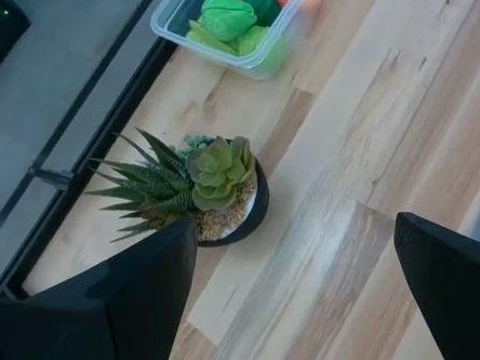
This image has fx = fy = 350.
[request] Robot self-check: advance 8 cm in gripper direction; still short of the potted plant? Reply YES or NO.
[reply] YES
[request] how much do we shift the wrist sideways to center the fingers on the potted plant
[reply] Left: 6.5 cm
